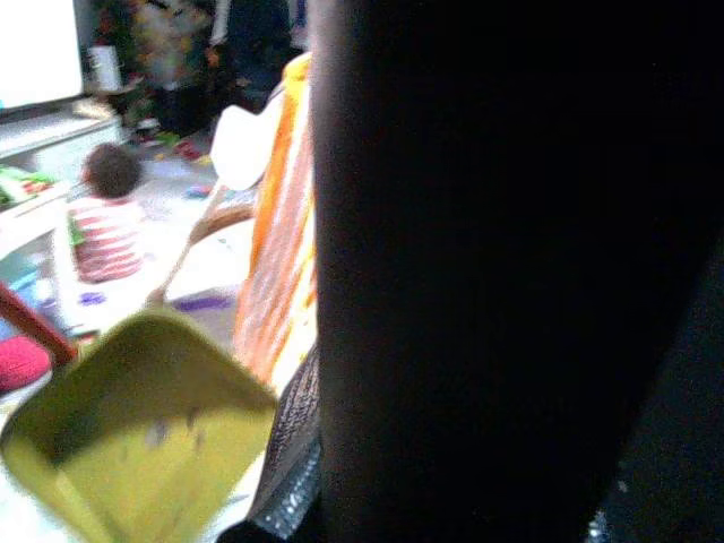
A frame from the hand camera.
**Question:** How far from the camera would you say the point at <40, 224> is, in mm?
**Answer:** It's 1057 mm away.

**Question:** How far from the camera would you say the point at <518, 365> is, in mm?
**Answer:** It's 64 mm away.

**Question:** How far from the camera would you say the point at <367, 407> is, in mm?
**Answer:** It's 69 mm away.

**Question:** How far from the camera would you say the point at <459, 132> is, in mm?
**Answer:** It's 60 mm away.

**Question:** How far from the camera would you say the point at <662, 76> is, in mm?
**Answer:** It's 56 mm away.

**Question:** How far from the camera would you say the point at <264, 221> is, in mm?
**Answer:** It's 990 mm away.

